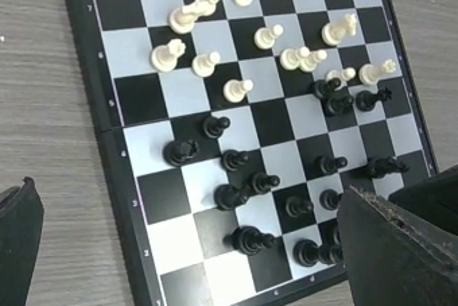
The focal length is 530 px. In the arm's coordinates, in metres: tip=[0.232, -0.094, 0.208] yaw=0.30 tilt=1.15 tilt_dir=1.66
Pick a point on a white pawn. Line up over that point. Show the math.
White pawn: pixel (166, 54)
Where the gripper would land: (61, 232)
Gap right in the image ≈ 0.055 m
Gap up in the image ≈ 0.112 m
Image right, in the arm's axes = (cos(yaw), sin(yaw)) = (cos(0.30), sin(0.30)) = (0.955, 0.296)
Image up, in the arm's axes = (-sin(yaw), cos(yaw)) = (-0.296, 0.955)
Move = gap right × image right + gap up × image up = 0.055 × (0.955, 0.296) + 0.112 × (-0.296, 0.955) = (0.019, 0.123) m
Target = tip + move = (0.232, -0.094) + (0.019, 0.123) = (0.251, 0.029) m
Length of the move = √(0.019² + 0.123²) = 0.124 m
Already lined up (within 0.02 m)? 0.124 ≥ 0.02, so no
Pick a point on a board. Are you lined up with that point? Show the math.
Board: pixel (195, 286)
Where the gripper would land: (61, 232)
Gap right in the image ≈ 0.083 m
Gap up in the image ≈ -0.033 m
Image right, in the arm's axes = (cos(yaw), sin(yaw)) = (cos(0.30), sin(0.30)) = (0.955, 0.296)
Image up, in the arm's axes = (-sin(yaw), cos(yaw)) = (-0.296, 0.955)
Move = gap right × image right + gap up × image up = 0.083 × (0.955, 0.296) + (-0.033) × (-0.296, 0.955) = (0.089, -0.007) m
Target = tip + move = (0.232, -0.094) + (0.089, -0.007) = (0.321, -0.101) m
Length of the move = √(0.089² + (-0.007)²) = 0.089 m
Lined up (within 0.02 m)? 0.089 ≥ 0.02, so no
